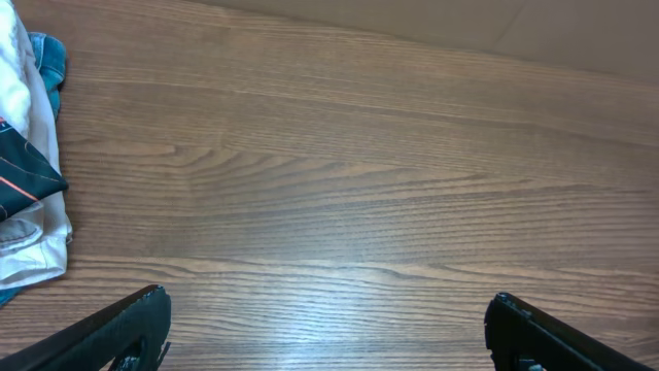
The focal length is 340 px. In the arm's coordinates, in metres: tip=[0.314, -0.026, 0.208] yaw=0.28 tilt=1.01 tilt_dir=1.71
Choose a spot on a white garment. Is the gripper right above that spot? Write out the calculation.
White garment: pixel (35, 232)
Where the gripper would land: (273, 358)
Gap right in the image ~ -0.186 m
Gap up in the image ~ 0.076 m
Image right, in the arm's axes = (cos(yaw), sin(yaw)) = (cos(0.28), sin(0.28)) = (0.961, 0.276)
Image up, in the arm's axes = (-sin(yaw), cos(yaw)) = (-0.276, 0.961)
Move = gap right * image right + gap up * image up = -0.186 * (0.961, 0.276) + 0.076 * (-0.276, 0.961) = (-0.200, 0.022) m
Goal = tip + move = (0.314, -0.026) + (-0.200, 0.022) = (0.114, -0.004) m
Length of the move = sqrt((-0.200)**2 + 0.022**2) = 0.201 m
Lined up (within 0.02 m)? 0.201 >= 0.02, so no
